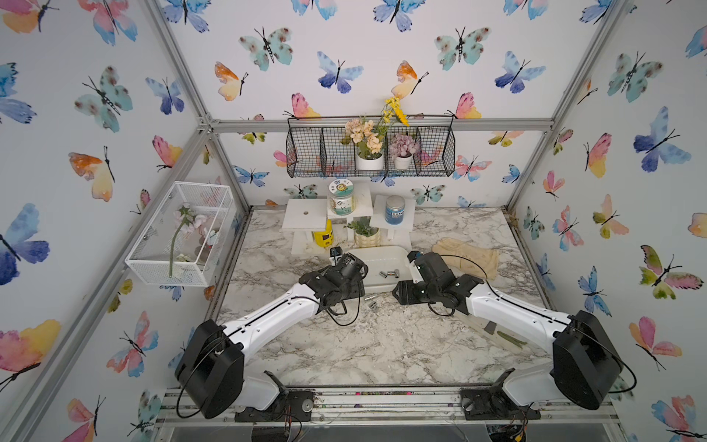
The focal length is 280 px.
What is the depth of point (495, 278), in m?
1.00
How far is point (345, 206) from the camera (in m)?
0.87
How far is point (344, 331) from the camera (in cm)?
89.1
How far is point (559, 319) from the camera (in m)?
0.47
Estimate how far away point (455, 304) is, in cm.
61.0
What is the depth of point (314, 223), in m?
0.97
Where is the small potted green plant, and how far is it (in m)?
(364, 237), 1.008 m
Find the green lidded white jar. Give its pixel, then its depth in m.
(341, 190), 0.841 m
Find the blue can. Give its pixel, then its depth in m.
(394, 207), 0.906 m
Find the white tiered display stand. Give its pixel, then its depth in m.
(303, 217), 0.991 m
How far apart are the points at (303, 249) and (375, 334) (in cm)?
42.8
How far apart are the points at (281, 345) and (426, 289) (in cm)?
48.7
